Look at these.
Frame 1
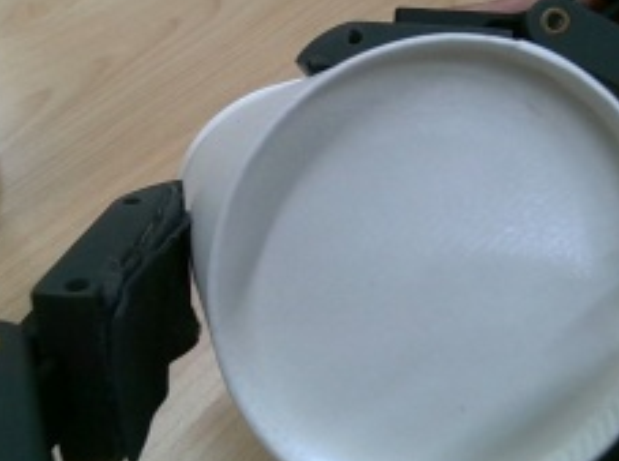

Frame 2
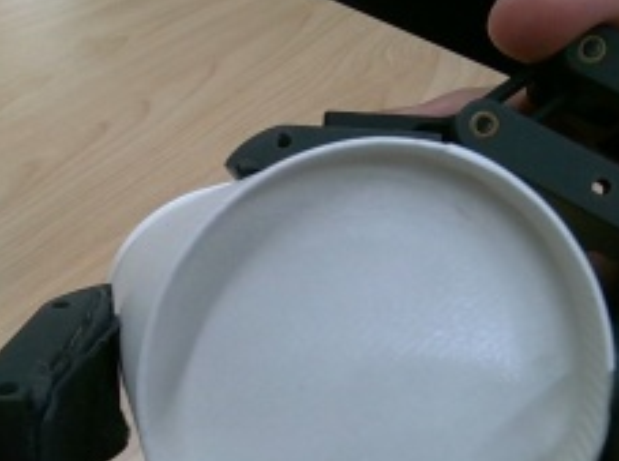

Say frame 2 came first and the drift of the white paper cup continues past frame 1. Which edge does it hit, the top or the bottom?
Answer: The top.
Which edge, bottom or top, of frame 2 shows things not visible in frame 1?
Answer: Top.
